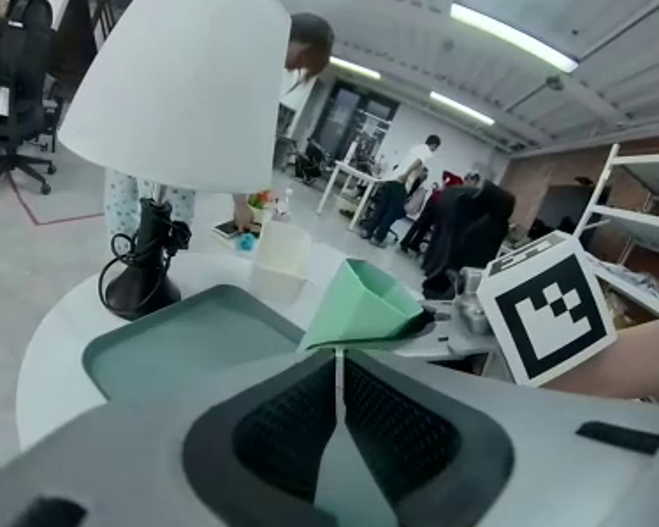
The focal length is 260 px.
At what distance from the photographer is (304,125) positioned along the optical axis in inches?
191.95

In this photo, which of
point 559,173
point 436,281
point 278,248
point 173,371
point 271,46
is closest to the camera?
point 271,46

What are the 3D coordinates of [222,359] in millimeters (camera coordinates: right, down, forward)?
(-125, 115, 300)

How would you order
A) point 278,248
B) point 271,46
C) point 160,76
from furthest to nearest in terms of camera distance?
point 278,248, point 271,46, point 160,76

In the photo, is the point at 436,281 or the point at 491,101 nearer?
the point at 436,281

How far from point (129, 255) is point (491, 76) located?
4.56 metres

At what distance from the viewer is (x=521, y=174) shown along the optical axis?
4159mm

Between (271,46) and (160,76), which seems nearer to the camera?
(160,76)

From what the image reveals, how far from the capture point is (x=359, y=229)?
3.65 meters

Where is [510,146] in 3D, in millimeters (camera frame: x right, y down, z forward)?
(3528, -2168, 4187)

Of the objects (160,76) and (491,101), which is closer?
(160,76)

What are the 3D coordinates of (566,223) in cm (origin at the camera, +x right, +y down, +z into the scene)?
(236.8, -31.4, 209.2)

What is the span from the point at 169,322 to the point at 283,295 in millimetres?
180

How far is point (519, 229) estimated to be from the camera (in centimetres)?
314.4

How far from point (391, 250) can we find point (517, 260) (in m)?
3.41

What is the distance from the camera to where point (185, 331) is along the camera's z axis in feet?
1.01

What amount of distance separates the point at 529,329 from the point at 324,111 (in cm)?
548.8

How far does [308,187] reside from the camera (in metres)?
4.80

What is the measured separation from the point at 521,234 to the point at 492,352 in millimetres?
3867

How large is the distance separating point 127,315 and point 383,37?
15.661ft

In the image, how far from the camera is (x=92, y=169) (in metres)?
1.80

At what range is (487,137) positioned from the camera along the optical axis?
4224 millimetres

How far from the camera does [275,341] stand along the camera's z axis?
1.190 ft
